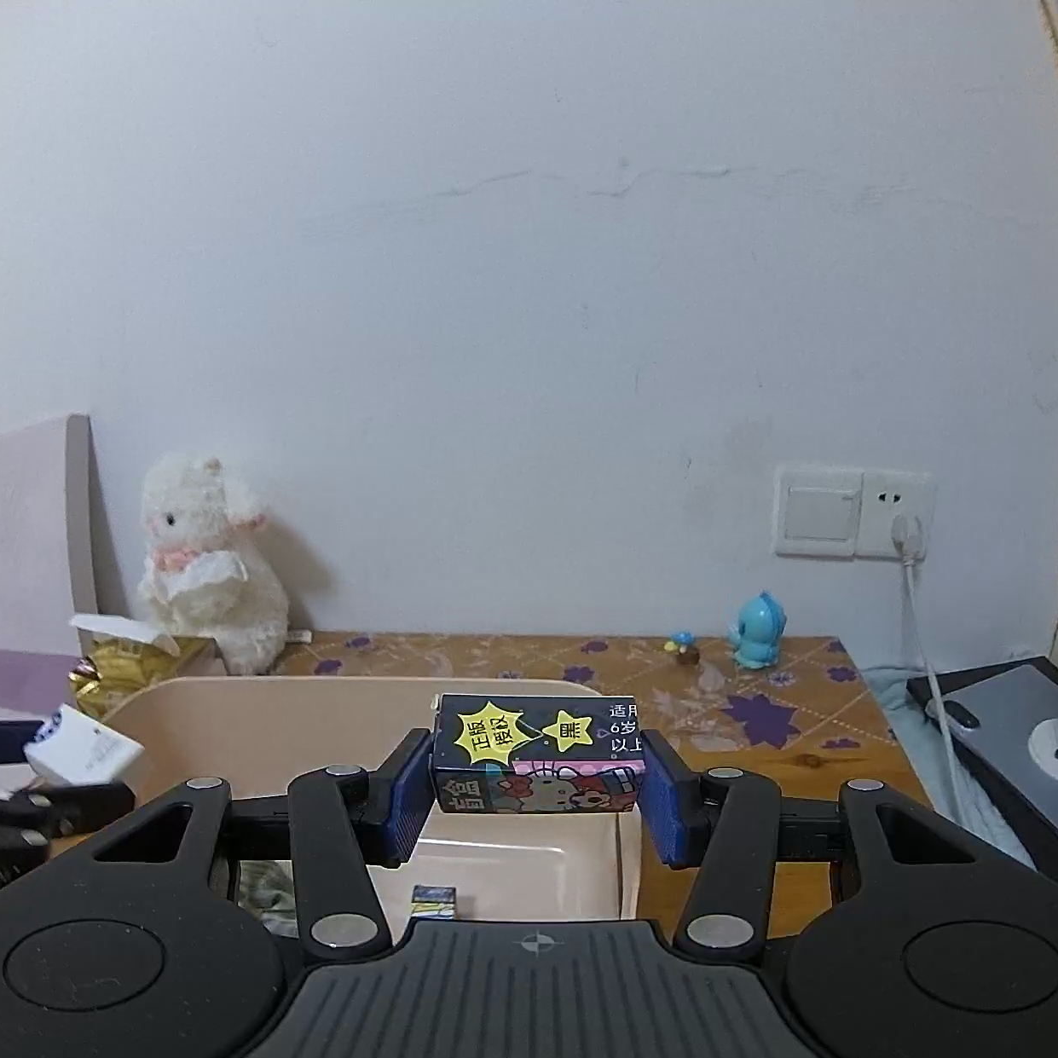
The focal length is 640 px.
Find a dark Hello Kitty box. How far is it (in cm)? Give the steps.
Location: (537, 760)
Edge pixels: (432, 751), (642, 751)
Size in the image = 642 - 432 = 210 px
Physical size: about 4.3 cm
Depth = focal length * physical size / size in the image = 640 * 4.3 / 210 = 13.1 cm
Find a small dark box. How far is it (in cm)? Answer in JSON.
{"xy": [435, 904], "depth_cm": 30.8}
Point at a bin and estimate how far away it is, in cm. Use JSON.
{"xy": [371, 704], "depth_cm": 35.5}
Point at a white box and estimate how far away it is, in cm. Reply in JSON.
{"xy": [85, 751], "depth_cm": 19.8}
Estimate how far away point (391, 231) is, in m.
0.52
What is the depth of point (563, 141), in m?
0.48
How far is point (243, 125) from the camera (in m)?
0.48
